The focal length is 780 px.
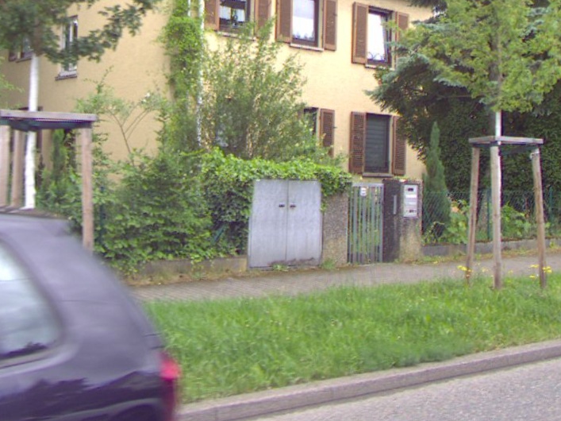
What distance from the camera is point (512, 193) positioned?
659 inches

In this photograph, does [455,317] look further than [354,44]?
No

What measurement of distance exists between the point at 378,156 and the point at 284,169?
11917mm

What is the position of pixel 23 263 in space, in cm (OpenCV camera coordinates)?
(-109, 22, 321)

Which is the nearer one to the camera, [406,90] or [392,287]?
[392,287]

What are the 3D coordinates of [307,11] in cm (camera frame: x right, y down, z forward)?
(67, -507, 2095)

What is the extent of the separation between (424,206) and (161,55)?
6793 mm

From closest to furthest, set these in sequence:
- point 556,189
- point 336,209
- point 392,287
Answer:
point 392,287 < point 336,209 < point 556,189

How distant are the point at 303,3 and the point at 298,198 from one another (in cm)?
1119

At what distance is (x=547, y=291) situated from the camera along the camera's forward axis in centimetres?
886

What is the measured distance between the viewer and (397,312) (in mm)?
7580

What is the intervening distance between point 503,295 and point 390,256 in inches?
152

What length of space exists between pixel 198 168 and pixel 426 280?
11.6ft

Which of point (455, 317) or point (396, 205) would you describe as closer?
point (455, 317)

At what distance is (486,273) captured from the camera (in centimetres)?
1025

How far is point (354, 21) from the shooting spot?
2149 cm

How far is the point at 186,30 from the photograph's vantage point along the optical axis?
16932mm

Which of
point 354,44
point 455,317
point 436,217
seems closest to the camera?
point 455,317

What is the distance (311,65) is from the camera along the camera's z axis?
67.1 feet

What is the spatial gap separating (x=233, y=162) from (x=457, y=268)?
3.10 m

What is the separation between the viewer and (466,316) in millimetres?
7610

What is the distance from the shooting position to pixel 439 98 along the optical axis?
17401 mm

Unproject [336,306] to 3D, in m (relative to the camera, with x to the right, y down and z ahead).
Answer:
(0.47, 0.83, 7.41)
